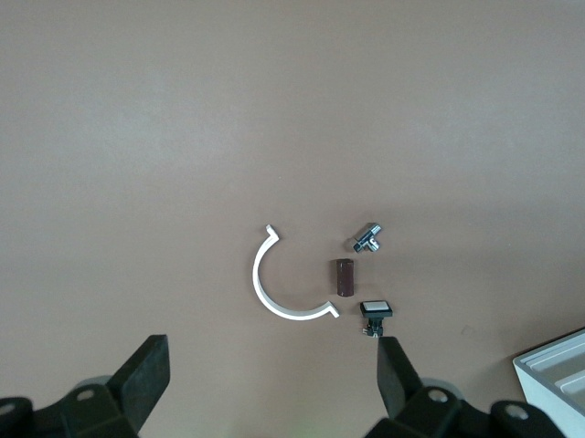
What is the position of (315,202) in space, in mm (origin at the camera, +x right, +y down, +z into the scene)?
(35, -35, 607)

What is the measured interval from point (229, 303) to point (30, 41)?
1.727 ft

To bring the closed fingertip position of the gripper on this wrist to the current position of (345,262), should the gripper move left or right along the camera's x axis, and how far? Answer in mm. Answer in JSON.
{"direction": "right", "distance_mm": 95}

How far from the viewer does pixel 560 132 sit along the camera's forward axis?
1.984 feet

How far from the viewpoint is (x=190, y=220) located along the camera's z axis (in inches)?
23.78

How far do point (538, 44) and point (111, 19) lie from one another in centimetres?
69.0

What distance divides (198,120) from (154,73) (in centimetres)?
10.0

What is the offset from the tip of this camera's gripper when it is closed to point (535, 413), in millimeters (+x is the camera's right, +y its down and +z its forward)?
(74, -11, -70)

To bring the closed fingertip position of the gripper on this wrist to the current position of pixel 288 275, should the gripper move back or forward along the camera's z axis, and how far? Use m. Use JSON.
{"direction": "forward", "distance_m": 0.461}

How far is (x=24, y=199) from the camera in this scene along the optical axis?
0.588 meters

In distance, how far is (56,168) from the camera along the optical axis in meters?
0.582

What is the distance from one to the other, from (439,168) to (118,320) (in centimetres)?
62.4

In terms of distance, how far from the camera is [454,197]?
61.5 cm

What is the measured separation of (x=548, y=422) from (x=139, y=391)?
127 millimetres

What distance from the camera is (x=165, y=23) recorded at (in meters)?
0.553

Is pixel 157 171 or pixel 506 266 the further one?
pixel 506 266

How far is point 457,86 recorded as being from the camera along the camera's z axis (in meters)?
0.586

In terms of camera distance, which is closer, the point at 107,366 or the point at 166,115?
the point at 166,115

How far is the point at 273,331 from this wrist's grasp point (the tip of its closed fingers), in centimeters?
49.6

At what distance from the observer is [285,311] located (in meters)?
0.621

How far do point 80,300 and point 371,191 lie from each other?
54.4 centimetres

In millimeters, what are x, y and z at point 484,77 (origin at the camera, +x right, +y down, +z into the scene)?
(316, -243, 585)

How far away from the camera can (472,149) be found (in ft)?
1.979

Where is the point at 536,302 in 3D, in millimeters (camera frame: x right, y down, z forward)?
(447, 148, 652)

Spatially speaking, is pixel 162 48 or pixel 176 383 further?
pixel 176 383
